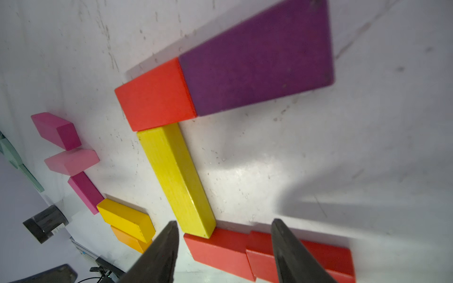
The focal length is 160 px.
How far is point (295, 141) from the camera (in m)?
0.081
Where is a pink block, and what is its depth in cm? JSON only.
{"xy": [55, 129], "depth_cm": 17.2}
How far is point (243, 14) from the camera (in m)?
0.069
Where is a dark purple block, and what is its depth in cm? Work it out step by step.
Pixel: (269, 59)
Edges: (183, 73), (330, 37)
Size in pixels = √((330 - 183)² + (73 - 37)²) = 151 px
Actual size ≈ 5.8 cm
Distance from the camera = focal length × actual size / size in pixels = 160 × 5.8 / 151 = 6.1 cm
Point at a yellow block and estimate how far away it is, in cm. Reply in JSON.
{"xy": [162, 142], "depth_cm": 10.3}
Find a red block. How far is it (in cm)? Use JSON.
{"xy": [219, 251], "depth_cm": 12.5}
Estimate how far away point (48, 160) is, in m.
0.186
